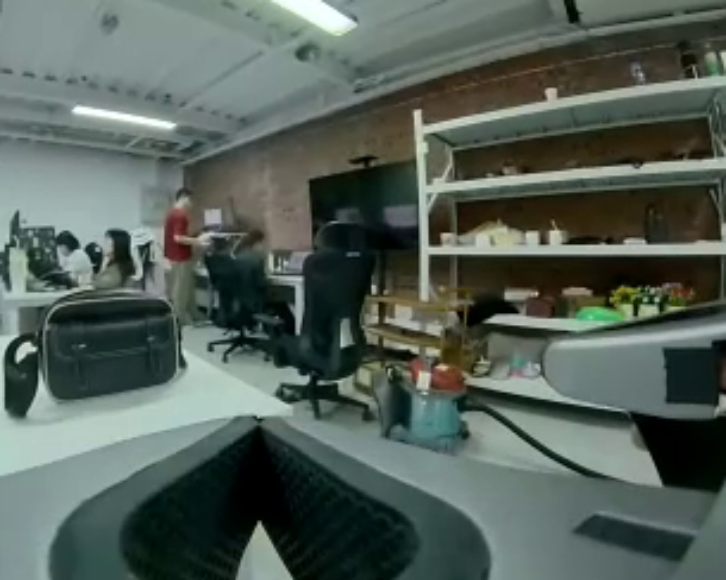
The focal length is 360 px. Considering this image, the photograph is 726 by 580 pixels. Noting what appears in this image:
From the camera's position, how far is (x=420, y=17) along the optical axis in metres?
2.416

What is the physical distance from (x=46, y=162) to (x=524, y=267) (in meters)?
5.263

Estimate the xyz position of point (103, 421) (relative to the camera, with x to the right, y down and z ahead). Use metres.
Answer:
(-0.362, 0.209, 0.421)

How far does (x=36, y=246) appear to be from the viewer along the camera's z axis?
1.475 m

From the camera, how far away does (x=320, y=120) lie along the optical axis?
3679 millimetres

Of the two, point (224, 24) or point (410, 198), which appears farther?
point (410, 198)

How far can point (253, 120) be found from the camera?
421.8 cm

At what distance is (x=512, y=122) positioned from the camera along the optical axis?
2240mm

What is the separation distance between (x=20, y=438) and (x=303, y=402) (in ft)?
6.465

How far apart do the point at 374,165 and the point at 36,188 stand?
13.292 feet

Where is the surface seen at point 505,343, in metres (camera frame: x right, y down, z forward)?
(0.976, 0.366, 2.529)

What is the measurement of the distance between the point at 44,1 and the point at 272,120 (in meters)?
2.844

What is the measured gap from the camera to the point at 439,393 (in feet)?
5.742

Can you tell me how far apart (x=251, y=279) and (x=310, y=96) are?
229.7 cm

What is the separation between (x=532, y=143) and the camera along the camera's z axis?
2.549 m

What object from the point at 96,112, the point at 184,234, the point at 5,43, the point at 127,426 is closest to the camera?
the point at 127,426

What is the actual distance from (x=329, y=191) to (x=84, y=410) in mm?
3050

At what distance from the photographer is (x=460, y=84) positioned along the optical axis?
284.1 centimetres

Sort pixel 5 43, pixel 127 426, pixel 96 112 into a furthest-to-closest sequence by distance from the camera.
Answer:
pixel 96 112 > pixel 5 43 > pixel 127 426

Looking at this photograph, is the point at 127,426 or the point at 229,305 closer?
the point at 127,426

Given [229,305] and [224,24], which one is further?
[229,305]

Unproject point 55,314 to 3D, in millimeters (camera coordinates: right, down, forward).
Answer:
(-467, 53, 423)

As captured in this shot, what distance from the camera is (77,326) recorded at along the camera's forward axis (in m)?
0.445
